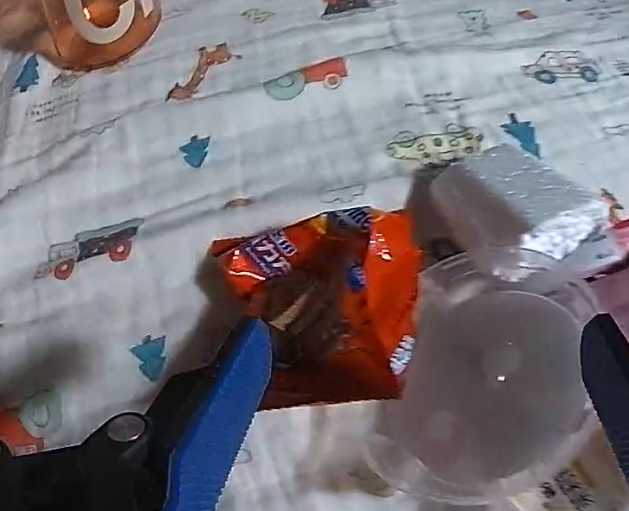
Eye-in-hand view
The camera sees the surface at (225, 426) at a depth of 0.097 m.
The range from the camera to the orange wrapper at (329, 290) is 0.186 m.
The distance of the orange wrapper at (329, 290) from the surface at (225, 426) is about 0.094 m.
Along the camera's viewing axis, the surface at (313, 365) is 0.171 m out.
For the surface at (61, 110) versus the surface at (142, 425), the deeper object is the surface at (61, 110).
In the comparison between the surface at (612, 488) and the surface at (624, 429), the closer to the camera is the surface at (624, 429).
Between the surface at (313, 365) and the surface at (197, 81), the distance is 0.184 m.
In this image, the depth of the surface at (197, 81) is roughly 0.282 m.
